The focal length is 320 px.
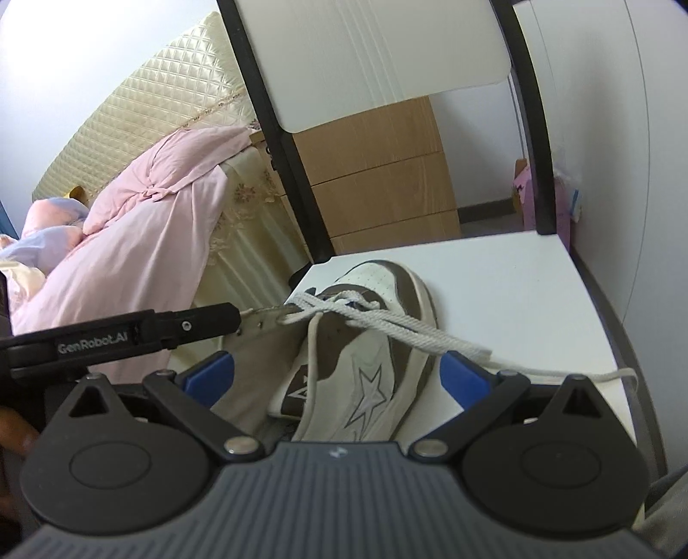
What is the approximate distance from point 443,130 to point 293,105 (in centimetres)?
84.1

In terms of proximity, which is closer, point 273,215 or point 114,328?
point 114,328

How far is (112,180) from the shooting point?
3.802 ft

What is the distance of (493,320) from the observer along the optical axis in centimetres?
26.4

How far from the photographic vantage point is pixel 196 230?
62.1cm

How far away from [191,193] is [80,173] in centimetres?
114.1

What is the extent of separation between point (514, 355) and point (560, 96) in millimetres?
688

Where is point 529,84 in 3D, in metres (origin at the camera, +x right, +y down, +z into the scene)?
(0.208, -0.207, 0.251)

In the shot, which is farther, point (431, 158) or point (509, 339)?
point (431, 158)

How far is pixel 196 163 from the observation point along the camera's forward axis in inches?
28.64

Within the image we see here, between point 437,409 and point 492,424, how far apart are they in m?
0.170

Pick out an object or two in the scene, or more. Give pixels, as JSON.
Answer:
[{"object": "sneaker", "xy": [373, 343]}]

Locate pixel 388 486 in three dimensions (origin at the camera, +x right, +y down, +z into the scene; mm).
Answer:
(9, 35, 45)

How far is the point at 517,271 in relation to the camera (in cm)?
30.2

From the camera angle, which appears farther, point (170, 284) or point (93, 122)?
point (93, 122)

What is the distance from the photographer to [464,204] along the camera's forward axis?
115.8 centimetres

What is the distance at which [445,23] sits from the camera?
252 mm

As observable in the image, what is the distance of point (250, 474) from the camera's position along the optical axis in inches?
1.85
